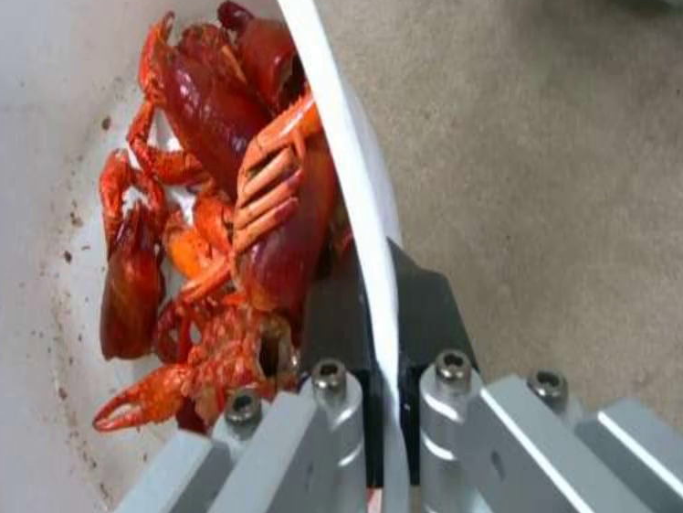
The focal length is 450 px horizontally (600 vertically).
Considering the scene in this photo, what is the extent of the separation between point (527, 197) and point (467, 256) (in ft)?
0.375

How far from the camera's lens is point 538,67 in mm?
676

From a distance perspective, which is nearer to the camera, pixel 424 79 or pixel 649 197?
pixel 649 197

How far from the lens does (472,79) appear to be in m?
0.725

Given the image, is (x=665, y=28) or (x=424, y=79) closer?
(x=665, y=28)

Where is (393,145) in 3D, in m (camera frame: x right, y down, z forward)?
(0.092, -0.147, 0.792)

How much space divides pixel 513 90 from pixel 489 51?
6.3cm

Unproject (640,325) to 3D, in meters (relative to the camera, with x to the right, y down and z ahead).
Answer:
(0.407, 0.070, 0.616)

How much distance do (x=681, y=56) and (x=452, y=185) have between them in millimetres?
328

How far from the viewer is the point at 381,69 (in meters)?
0.811

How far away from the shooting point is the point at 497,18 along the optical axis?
2.313 feet

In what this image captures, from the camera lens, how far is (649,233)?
61.0 cm

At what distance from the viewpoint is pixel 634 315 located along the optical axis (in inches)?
24.40

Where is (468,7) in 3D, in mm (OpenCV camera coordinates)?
(211, -308, 728)

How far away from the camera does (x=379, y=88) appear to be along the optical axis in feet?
2.668

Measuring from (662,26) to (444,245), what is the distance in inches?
14.76

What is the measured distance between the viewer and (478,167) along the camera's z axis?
0.721 metres

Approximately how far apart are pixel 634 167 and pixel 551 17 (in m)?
0.204

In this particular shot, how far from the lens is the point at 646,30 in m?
0.608

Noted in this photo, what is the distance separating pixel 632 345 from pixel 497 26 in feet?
1.324
